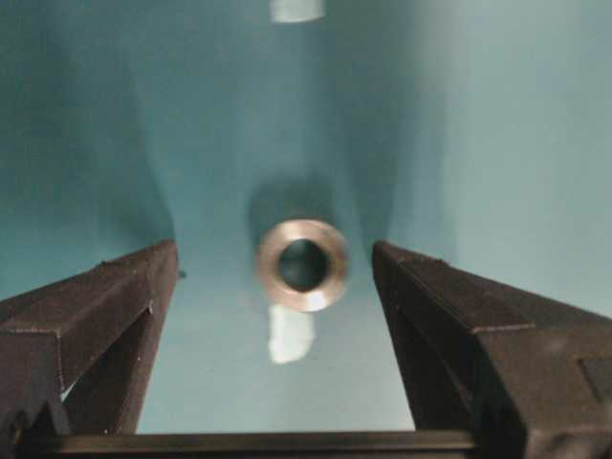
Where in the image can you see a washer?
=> 303,265
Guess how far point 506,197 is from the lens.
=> 6.8 in
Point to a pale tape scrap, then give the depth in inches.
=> 289,333, 7.0 in
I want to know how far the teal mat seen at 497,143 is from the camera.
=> 6.7 in
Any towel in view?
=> no
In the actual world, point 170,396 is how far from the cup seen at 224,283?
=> not in frame
